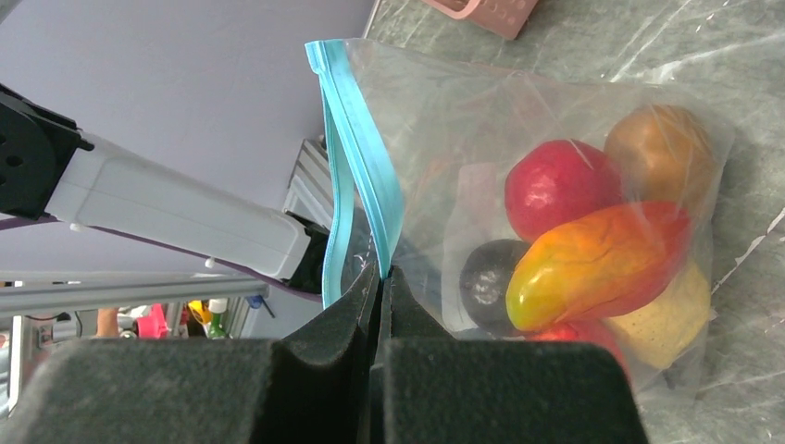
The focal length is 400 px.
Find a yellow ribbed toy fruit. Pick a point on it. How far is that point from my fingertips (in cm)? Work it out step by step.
Where the fingertips would meet: at (384, 270), depth ≈ 14.9 cm
Yellow ribbed toy fruit: at (661, 327), depth ≈ 23.5 cm
Ahead = object depth − fingertip depth = 23.5 − 14.9 = 8.6 cm
Right of the fingertips ≈ 16.0 cm
Down from the fingertips ≈ 4.5 cm
Distance = √(ahead² + right² + down²) = √(8.6² + 16.0² + 4.5²) = 18.7 cm
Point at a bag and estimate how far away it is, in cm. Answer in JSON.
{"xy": [595, 247], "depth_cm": 21.4}
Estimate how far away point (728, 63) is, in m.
0.270
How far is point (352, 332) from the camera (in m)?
0.082
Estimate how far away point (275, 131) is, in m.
0.654
